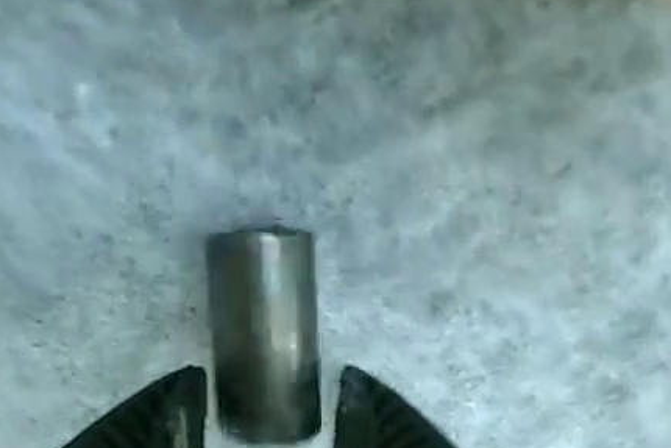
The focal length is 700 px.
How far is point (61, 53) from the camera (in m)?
0.105
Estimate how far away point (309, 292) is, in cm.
12.3
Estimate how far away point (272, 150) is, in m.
0.113
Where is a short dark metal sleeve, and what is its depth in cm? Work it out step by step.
Pixel: (264, 305)
Edge pixels: (259, 229), (269, 444)
Size in the image = √((269 − 259)² + (444 − 229)²) = 215 px
Physical size ≈ 3.7 cm
Distance = focal length × physical size / size in the image = 700 × 3.7 / 215 = 12.0 cm
